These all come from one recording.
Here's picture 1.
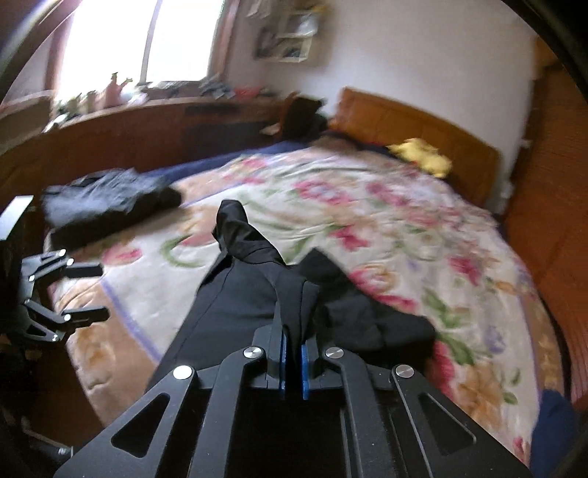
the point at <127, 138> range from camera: 77.1 centimeters
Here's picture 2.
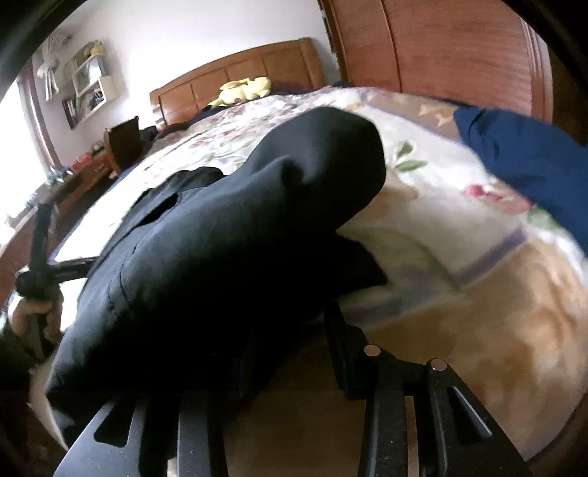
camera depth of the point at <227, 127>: 79.4 centimeters
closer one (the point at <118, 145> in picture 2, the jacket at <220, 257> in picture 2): the jacket at <220, 257> in picture 2
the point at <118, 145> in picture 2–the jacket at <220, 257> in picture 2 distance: 170.1 centimeters
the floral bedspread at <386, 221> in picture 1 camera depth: 66.4 centimeters
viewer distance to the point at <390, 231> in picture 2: 14.6 centimeters
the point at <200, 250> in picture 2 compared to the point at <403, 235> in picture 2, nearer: the point at <200, 250> in picture 2
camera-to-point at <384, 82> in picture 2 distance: 69.5 centimeters
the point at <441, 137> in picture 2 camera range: 23.2 centimeters
